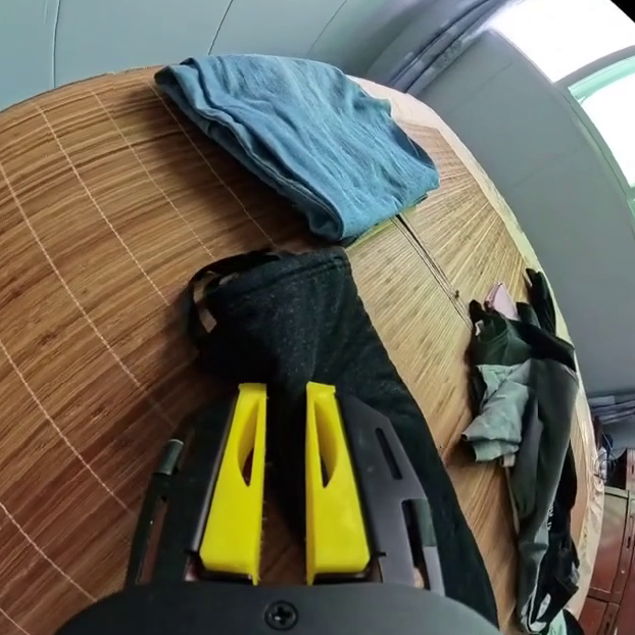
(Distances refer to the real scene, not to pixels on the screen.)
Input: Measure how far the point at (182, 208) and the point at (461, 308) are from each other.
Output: 42.6 cm
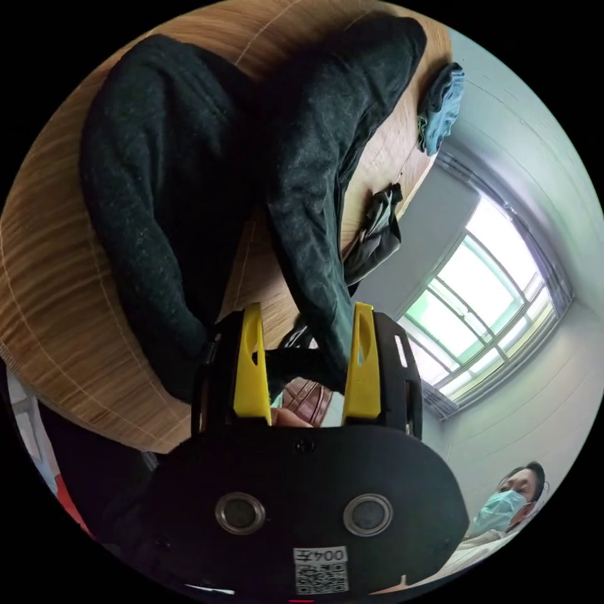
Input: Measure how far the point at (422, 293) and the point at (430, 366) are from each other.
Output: 140.0 cm
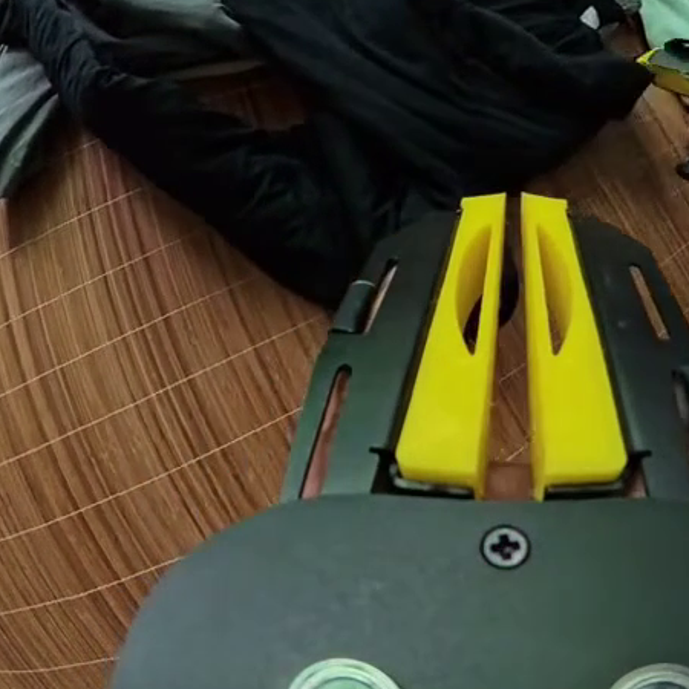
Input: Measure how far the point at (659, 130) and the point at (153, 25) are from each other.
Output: 69.1 cm
